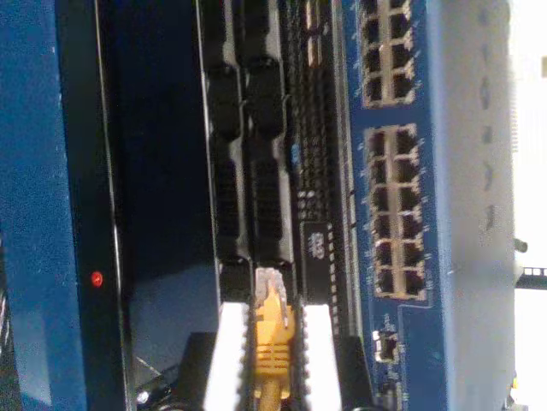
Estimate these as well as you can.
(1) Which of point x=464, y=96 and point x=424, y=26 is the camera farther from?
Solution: point x=464, y=96
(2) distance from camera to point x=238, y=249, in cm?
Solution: 30.3
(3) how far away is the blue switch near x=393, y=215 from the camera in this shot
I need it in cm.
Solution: 26.9
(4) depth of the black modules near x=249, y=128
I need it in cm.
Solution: 29.5
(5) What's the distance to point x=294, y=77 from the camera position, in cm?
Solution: 27.9
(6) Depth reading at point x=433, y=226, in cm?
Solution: 25.9
